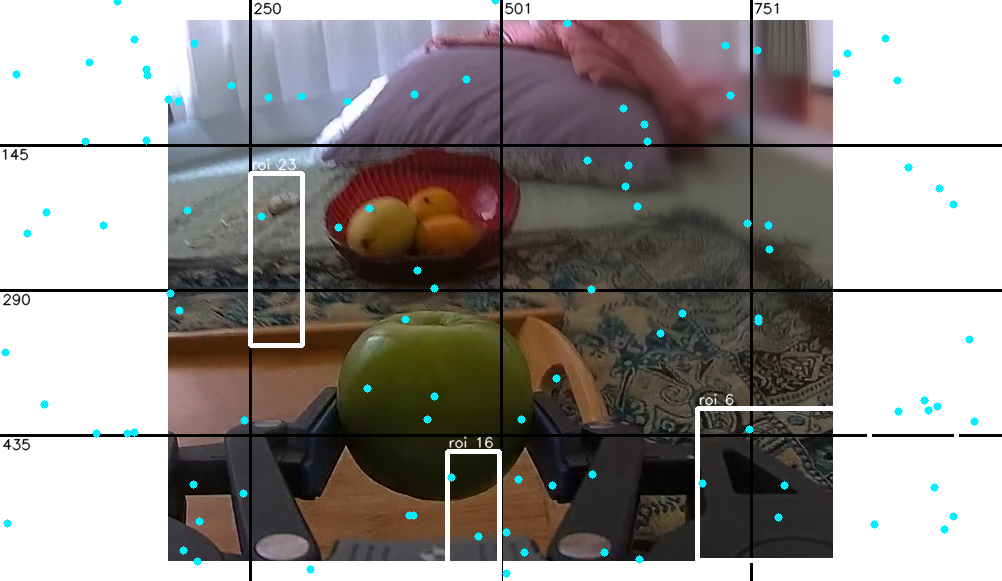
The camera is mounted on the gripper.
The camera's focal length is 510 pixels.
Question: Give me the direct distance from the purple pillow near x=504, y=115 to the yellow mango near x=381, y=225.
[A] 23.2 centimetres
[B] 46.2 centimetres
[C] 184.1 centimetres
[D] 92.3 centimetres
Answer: [B] 46.2 centimetres

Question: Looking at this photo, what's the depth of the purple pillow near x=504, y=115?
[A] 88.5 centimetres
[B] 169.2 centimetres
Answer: [A] 88.5 centimetres

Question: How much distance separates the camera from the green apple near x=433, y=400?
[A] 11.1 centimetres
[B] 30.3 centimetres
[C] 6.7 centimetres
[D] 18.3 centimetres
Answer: [A] 11.1 centimetres

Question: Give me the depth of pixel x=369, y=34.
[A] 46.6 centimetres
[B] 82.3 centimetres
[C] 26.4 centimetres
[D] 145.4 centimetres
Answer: [D] 145.4 centimetres

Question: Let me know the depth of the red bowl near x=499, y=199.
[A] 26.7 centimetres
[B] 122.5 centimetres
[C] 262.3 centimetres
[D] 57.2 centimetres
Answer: [D] 57.2 centimetres

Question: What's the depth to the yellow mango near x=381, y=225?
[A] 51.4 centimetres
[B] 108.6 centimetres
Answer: [A] 51.4 centimetres

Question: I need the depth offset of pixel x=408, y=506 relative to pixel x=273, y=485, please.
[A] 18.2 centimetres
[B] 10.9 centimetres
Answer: [A] 18.2 centimetres

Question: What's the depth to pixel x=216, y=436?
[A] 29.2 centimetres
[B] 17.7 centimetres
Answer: [A] 29.2 centimetres

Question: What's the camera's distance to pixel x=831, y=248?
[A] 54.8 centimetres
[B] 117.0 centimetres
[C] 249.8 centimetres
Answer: [A] 54.8 centimetres

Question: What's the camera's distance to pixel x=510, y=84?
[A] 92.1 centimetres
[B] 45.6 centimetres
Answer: [A] 92.1 centimetres

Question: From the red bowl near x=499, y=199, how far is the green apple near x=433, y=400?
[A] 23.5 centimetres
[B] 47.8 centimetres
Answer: [B] 47.8 centimetres

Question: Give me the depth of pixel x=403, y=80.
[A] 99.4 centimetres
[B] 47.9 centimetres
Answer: [A] 99.4 centimetres

